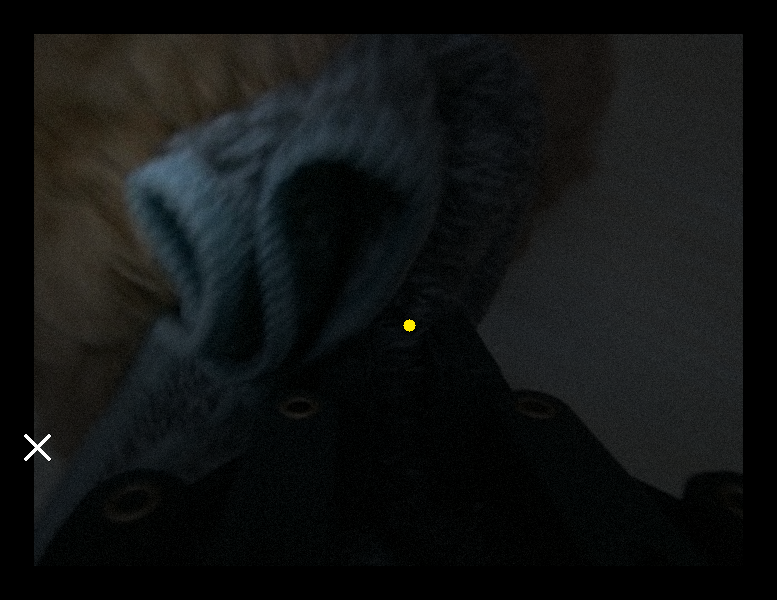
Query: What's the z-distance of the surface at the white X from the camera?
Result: 5.3 in.
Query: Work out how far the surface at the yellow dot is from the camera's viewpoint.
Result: 3.5 in.
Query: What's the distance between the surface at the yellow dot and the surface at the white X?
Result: 4.9 in.
